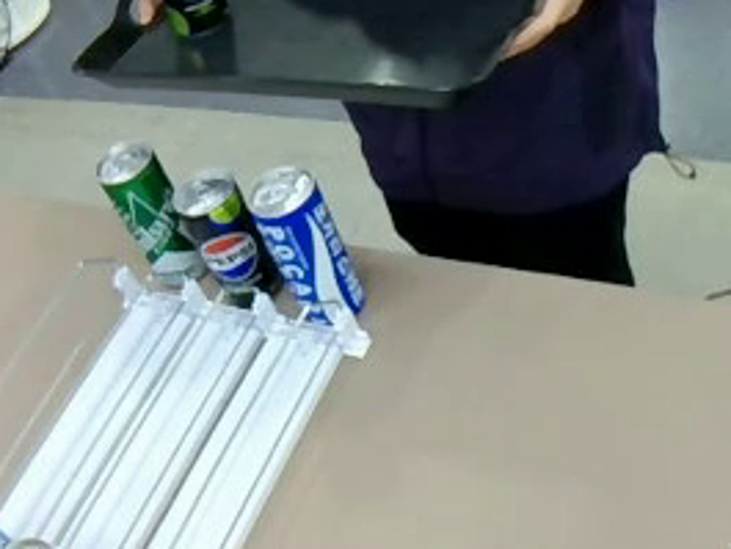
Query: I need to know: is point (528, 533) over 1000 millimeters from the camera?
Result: No.
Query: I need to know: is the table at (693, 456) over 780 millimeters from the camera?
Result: No.
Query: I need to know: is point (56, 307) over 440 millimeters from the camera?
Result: Yes.
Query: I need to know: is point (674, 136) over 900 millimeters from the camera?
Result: Yes.
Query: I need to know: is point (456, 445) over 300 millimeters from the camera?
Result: Yes.
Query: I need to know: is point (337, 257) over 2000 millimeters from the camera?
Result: No.
